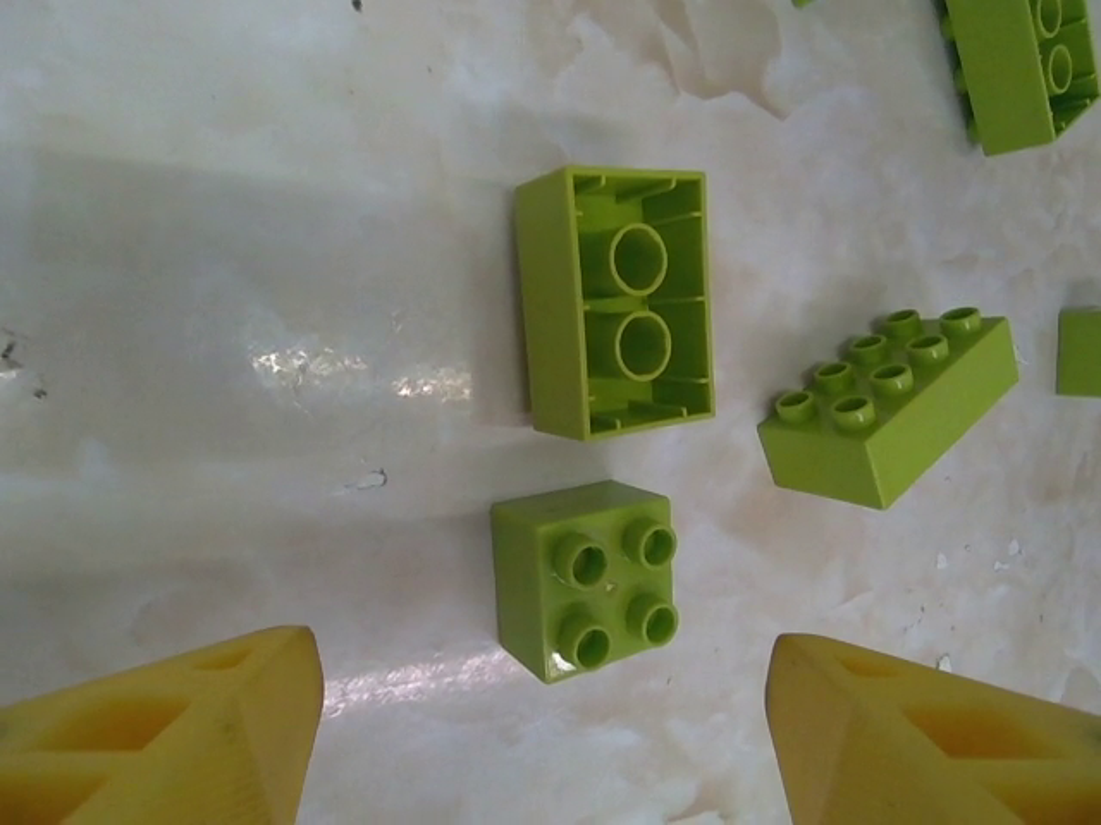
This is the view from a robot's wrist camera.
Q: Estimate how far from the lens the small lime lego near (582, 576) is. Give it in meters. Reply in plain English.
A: From where the picture was taken, the small lime lego near (582, 576) is about 0.126 meters away.
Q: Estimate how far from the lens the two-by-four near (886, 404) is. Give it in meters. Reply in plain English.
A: From where the picture was taken, the two-by-four near (886, 404) is about 0.158 meters away.
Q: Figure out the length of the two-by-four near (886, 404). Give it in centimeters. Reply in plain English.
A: Measured end to end, the two-by-four near (886, 404) is approximately 6.6 centimeters.
